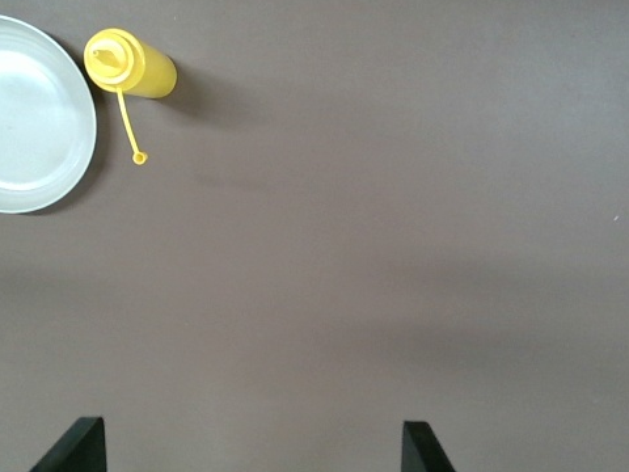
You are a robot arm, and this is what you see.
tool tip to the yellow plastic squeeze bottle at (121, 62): 0.327 m
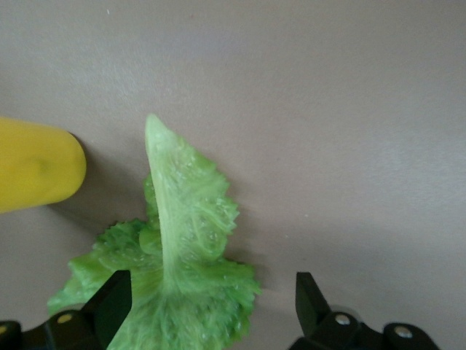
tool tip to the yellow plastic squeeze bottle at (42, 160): 0.109 m
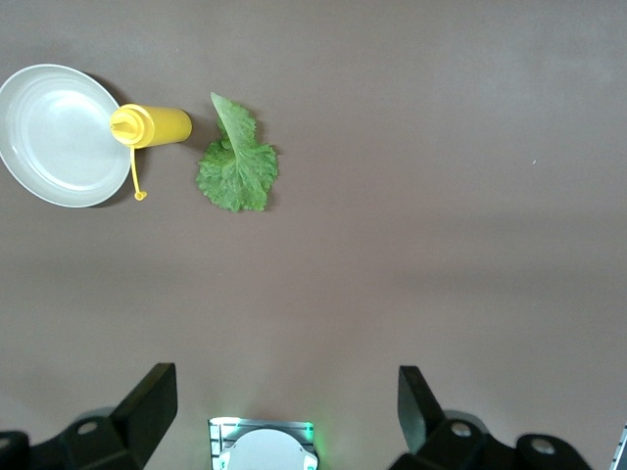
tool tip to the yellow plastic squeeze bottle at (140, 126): 0.351 m
